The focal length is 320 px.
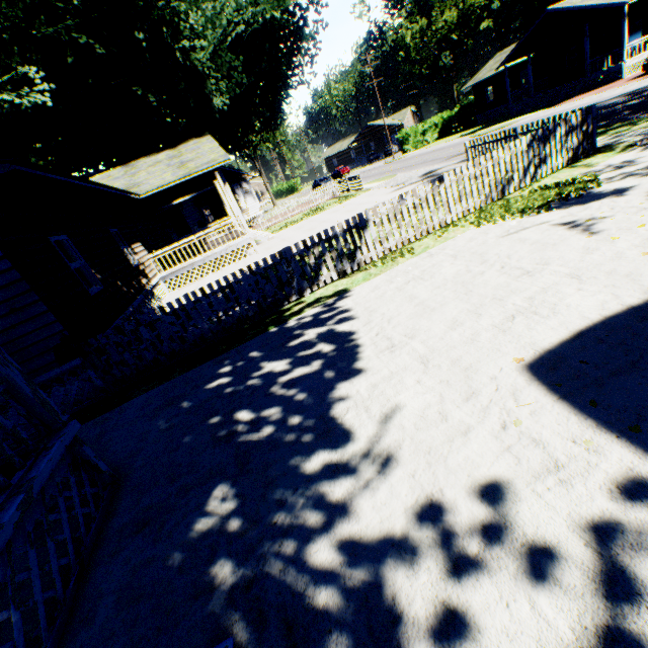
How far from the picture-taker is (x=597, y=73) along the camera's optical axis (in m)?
25.1

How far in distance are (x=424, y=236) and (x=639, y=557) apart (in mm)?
7728

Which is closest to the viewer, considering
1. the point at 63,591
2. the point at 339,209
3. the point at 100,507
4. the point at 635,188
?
the point at 63,591

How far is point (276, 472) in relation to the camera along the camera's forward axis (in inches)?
136

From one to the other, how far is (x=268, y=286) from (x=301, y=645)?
646cm

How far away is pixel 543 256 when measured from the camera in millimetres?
5336

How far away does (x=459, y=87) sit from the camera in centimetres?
7006

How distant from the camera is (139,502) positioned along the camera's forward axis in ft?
12.6

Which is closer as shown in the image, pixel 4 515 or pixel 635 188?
pixel 4 515

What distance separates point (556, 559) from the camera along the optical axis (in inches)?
78.4

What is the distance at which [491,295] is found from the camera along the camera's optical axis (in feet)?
16.1

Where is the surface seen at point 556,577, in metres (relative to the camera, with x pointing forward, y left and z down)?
(1.92, -1.38, 1.50)

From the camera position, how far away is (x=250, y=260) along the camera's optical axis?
52.9 feet

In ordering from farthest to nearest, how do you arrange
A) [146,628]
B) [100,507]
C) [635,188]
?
[635,188], [100,507], [146,628]

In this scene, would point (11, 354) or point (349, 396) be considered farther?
point (11, 354)

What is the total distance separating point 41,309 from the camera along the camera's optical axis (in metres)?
6.37

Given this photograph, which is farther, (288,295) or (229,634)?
(288,295)

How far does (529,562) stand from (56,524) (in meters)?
5.18

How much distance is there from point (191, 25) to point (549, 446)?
2168 cm

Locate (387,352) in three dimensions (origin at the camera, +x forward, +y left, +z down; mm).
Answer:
(4617, -902, 411)

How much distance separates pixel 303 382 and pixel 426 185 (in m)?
6.24

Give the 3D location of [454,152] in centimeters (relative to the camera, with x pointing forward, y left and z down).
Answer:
(2398, -963, -1270)

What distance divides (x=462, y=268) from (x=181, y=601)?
6.09 metres
